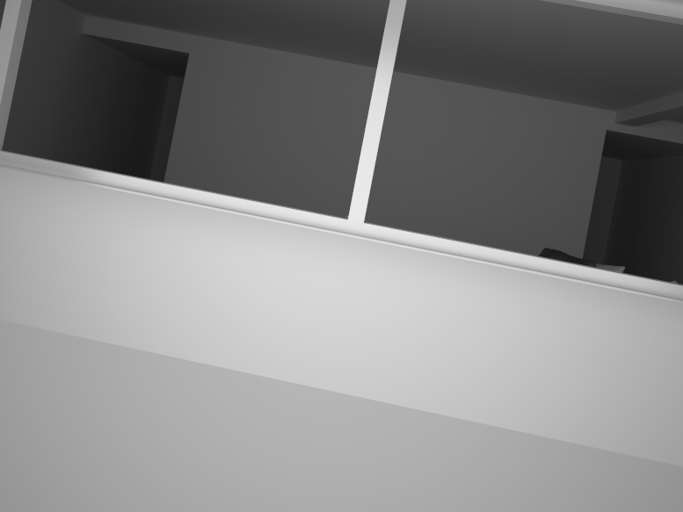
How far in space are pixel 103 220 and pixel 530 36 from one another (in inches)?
144

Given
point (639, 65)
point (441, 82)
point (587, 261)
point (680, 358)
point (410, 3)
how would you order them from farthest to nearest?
point (441, 82) → point (587, 261) → point (639, 65) → point (410, 3) → point (680, 358)

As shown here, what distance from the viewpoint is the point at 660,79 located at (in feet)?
22.2

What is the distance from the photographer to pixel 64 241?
4262mm

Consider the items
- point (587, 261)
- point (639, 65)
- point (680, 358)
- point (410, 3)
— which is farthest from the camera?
point (587, 261)

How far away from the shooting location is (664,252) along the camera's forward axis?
10.7 m

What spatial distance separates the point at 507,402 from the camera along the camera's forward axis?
421 centimetres

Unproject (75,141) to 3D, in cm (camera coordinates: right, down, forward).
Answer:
(-352, -150, 1008)

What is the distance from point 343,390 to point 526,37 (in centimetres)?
338

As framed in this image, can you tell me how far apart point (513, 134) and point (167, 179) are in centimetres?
431

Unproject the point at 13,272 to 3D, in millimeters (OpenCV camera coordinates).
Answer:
(-1809, 92, 4294)

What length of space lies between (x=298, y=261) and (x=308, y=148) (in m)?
5.45

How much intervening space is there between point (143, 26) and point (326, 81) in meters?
2.42

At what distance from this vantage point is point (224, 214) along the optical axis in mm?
4197

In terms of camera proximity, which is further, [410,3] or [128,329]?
[410,3]

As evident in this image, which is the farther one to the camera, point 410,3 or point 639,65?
point 639,65

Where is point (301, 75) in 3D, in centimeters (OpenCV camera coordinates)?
(-50, -222, 940)

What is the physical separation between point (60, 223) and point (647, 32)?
4004mm

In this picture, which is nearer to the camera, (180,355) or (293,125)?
(180,355)

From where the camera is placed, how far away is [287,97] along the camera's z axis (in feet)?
30.9

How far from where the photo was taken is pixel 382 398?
425 cm

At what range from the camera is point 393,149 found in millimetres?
9421

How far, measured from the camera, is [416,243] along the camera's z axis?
3839 mm
